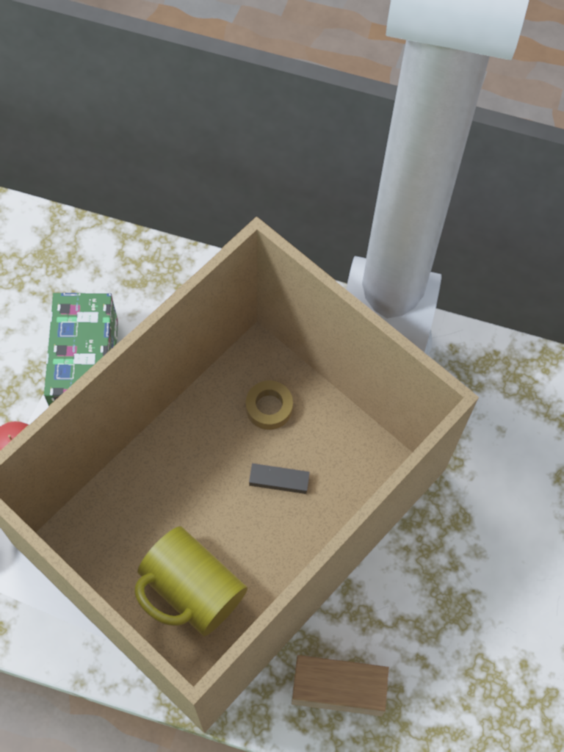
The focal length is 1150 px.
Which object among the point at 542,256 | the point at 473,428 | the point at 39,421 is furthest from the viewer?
the point at 542,256

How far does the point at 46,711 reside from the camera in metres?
2.077

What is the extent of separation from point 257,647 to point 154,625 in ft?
0.669

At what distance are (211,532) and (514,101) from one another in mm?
1691

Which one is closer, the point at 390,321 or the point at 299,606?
the point at 299,606

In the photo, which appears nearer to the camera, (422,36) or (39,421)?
(422,36)

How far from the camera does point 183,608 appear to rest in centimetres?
120.3

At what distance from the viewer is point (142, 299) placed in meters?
1.409

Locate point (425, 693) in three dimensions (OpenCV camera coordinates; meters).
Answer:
(0.154, 0.340, 1.226)

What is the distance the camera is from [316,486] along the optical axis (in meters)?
1.314

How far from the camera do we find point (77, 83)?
140.8cm

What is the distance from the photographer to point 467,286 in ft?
5.123

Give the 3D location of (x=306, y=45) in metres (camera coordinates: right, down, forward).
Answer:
(0.058, -0.778, 2.695)

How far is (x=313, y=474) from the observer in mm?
1319

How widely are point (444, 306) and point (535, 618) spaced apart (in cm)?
52.1

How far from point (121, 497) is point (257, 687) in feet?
0.857

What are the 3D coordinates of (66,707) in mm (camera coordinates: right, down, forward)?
(-391, 602, 2081)

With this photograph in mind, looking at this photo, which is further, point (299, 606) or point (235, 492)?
point (235, 492)

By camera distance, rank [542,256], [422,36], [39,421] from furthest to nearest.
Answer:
[542,256]
[39,421]
[422,36]

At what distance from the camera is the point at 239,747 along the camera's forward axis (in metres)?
1.213

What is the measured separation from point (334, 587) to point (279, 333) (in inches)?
12.35

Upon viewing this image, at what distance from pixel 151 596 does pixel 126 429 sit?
7.39 inches

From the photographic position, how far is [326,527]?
1294 mm
